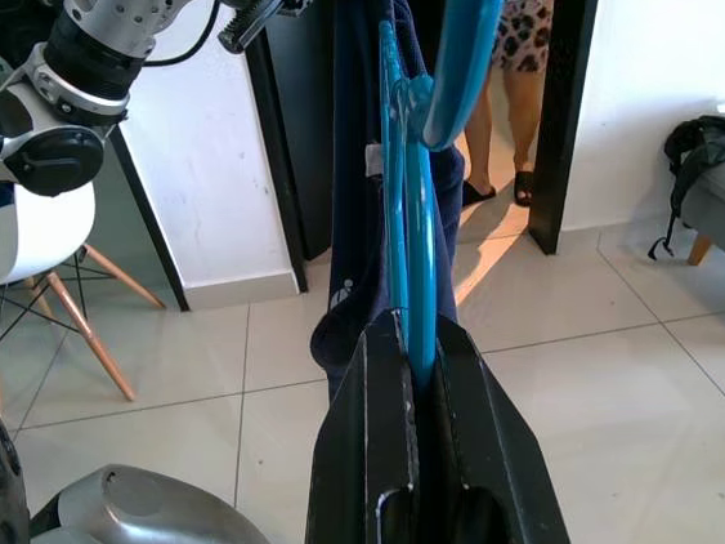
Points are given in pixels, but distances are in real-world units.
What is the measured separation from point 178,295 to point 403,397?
147.2 cm

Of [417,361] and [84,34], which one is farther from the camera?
[84,34]

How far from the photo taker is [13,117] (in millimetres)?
350

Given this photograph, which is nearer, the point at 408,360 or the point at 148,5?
the point at 408,360

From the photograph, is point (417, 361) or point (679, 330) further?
point (679, 330)

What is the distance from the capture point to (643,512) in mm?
969

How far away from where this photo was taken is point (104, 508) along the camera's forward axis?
0.403m

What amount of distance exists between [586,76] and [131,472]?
125.8 centimetres

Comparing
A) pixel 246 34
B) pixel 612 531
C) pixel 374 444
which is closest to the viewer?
pixel 374 444

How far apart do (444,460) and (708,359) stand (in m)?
1.383

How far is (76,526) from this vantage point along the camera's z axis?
0.391 m

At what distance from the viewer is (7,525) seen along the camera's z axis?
9.81 inches

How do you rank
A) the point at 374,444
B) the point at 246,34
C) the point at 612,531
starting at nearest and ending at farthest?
the point at 374,444
the point at 246,34
the point at 612,531

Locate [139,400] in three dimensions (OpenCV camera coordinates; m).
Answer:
(-0.528, 0.303, 1.244)

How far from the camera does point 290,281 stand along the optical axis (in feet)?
4.797

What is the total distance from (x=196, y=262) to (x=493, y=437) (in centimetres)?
141.0

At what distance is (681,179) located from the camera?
1.261 metres

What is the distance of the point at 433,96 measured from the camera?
6.6 centimetres

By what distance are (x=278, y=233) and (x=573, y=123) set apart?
31.70 inches

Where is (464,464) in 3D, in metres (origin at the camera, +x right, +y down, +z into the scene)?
(0.012, 0.024, 0.064)

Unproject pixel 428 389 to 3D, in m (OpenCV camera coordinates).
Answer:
(0.010, 0.017, 0.078)

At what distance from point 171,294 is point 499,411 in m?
1.578

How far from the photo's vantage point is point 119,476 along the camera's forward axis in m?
0.445
